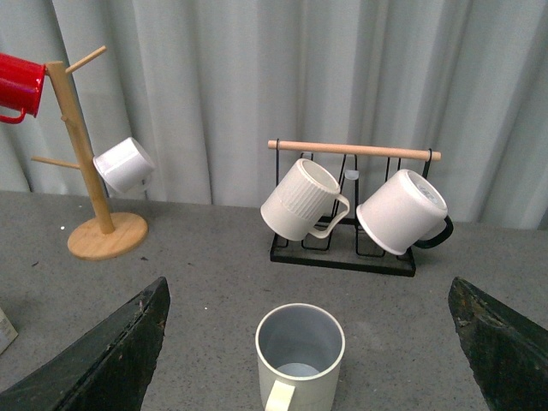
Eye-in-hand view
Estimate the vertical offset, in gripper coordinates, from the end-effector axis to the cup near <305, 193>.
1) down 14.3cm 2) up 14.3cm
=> 1
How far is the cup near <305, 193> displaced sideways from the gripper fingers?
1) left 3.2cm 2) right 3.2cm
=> 2
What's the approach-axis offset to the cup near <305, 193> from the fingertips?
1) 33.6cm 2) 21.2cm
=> 1
